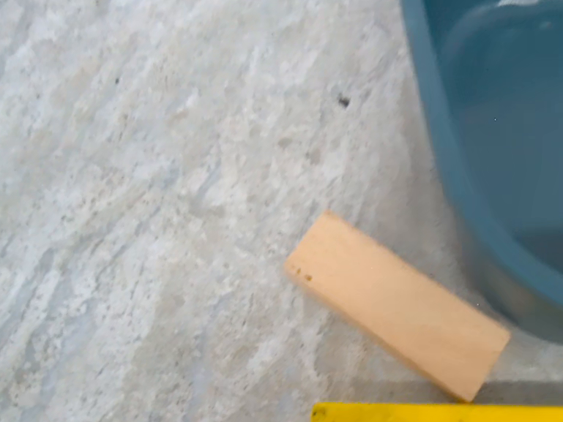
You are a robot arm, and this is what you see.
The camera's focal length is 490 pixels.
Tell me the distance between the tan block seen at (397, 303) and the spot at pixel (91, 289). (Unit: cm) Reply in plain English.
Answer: 11.3 cm
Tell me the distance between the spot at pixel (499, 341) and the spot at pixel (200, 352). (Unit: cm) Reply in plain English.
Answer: 10.1 cm
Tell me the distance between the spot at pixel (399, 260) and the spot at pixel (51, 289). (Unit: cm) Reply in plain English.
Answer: 12.8 cm
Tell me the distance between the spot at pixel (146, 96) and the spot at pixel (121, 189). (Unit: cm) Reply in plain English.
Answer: 4.0 cm
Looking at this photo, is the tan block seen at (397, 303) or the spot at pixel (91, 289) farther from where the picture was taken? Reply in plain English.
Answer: My answer is the spot at pixel (91, 289).
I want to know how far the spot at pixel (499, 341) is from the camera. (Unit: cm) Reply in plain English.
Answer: Looks like 13.5 cm.
